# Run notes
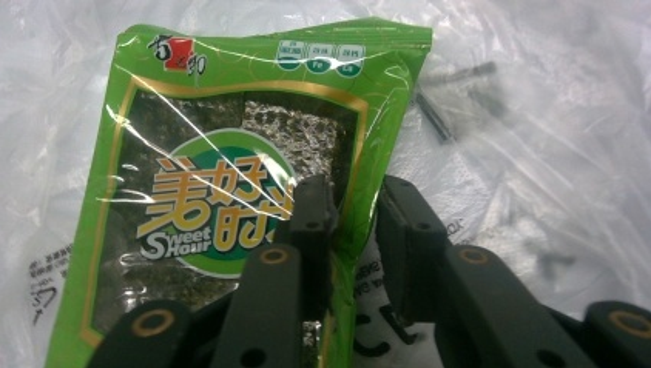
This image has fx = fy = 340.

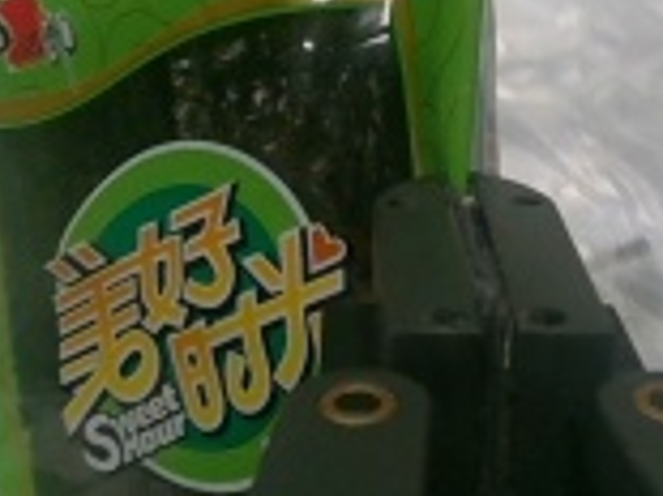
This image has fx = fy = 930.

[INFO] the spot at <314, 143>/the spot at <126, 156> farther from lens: the spot at <126, 156>
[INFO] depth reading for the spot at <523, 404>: 8 centimetres
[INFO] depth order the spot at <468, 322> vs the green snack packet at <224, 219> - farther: the green snack packet at <224, 219>
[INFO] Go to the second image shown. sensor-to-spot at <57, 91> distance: 17 centimetres
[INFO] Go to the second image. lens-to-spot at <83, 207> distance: 16 centimetres
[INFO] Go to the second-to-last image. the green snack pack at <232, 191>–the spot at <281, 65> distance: 4 centimetres
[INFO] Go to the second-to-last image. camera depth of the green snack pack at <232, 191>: 11 centimetres
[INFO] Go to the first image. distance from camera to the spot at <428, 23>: 12 centimetres
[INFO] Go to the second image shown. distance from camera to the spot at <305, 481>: 6 centimetres
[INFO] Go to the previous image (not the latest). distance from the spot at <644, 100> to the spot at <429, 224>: 8 centimetres
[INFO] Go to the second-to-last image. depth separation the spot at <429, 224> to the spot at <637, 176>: 2 centimetres
